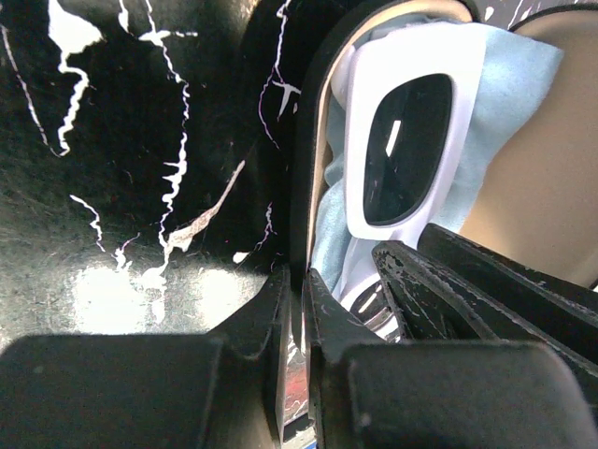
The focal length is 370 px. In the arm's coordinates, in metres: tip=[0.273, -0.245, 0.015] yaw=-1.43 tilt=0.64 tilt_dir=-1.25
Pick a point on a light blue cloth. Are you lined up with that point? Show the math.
Light blue cloth: at (519, 65)
Going straight down, the gripper lands at: (295, 275)
Gap right in the image: about 0.056 m
Gap up in the image: about 0.082 m
Image right, in the arm's axes = (cos(yaw), sin(yaw)) = (cos(-1.43), sin(-1.43)) = (0.140, -0.990)
Image up, in the arm's axes = (-sin(yaw), cos(yaw)) = (0.990, 0.140)
Move = gap right * image right + gap up * image up = 0.056 * (0.140, -0.990) + 0.082 * (0.990, 0.140) = (0.089, -0.044) m
New position = tip + move = (0.273, -0.245) + (0.089, -0.044) = (0.362, -0.289) m
Distance to move = sqrt(0.089^2 + (-0.044)^2) = 0.099 m
Lined up (within 0.02 m)? 0.099 >= 0.02, so no
